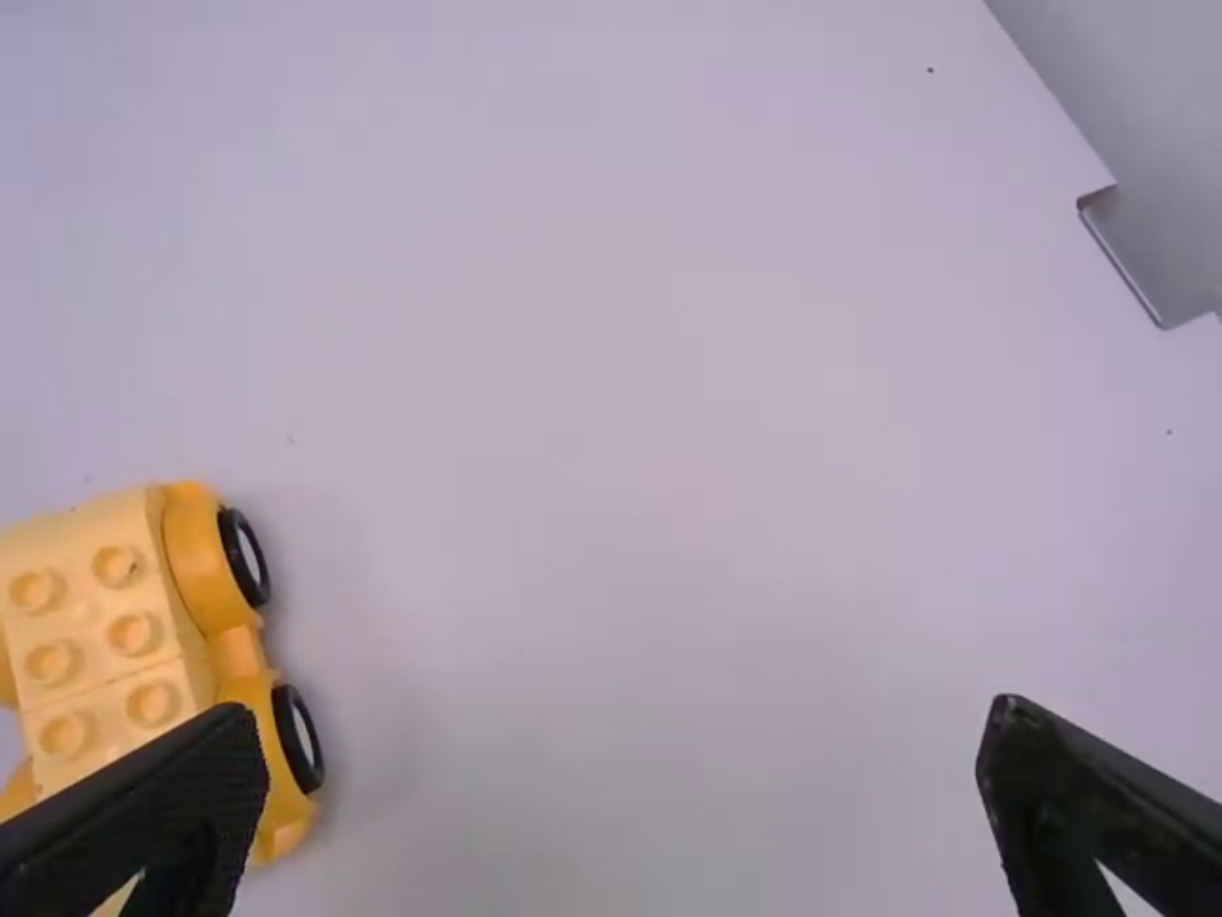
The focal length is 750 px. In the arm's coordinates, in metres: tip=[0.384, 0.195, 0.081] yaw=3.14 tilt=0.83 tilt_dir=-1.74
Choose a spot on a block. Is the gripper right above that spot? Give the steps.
Block: at (90, 606)
Spot straight below the gripper: (541, 748)
Error right in the image ≈ -0.102 m
Error up in the image ≈ 0.029 m
Image right, in the arm's axes = (cos(yaw), sin(yaw)) = (cos(3.14), sin(3.14)) = (-1.000, 0.002)
Image up, in the arm's axes = (-sin(yaw), cos(yaw)) = (-0.002, -1.000)
Move = error right * image right + error up * image up = -0.102 * (-1.000, 0.002) + 0.029 * (-0.002, -1.000) = (0.102, -0.029) m
Goal = tip + move = (0.384, 0.195) + (0.102, -0.029) = (0.486, 0.166) m
Distance to move = sqrt(0.102^2 + (-0.029)^2) = 0.106 m
Lined up (within 0.02 m)? 0.106 >= 0.02, so no
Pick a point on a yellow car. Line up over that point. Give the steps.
Yellow car: at (134, 591)
Spot straight below the gripper: (541, 748)
Error right in the image ≈ -0.094 m
Error up in the image ≈ 0.032 m
Image right, in the arm's axes = (cos(yaw), sin(yaw)) = (cos(3.14), sin(3.14)) = (-1.000, 0.002)
Image up, in the arm's axes = (-sin(yaw), cos(yaw)) = (-0.002, -1.000)
Move = error right * image right + error up * image up = -0.094 * (-1.000, 0.002) + 0.032 * (-0.002, -1.000) = (0.094, -0.032) m
Goal = tip + move = (0.384, 0.195) + (0.094, -0.032) = (0.478, 0.163) m
Distance to move = sqrt(0.094^2 + (-0.032)^2) = 0.099 m
Already lined up (within 0.02 m)? 0.099 >= 0.02, so no
